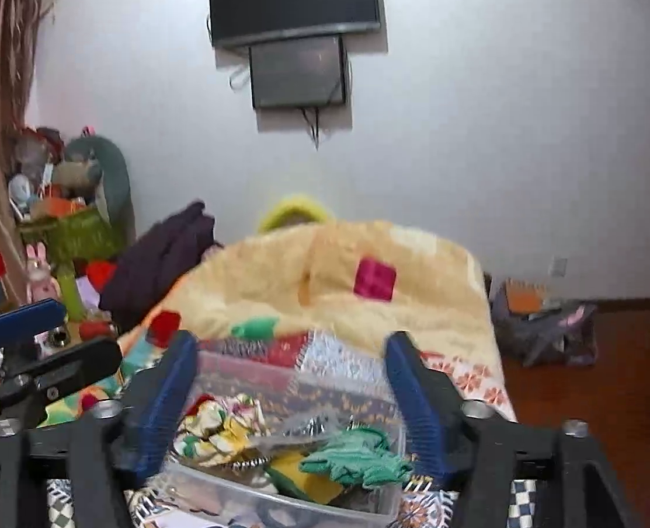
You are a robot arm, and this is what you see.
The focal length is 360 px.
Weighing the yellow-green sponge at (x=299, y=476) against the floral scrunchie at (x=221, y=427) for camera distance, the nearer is the yellow-green sponge.
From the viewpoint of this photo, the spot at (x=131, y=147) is 5 ft away.
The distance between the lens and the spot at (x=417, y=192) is 5 ft.
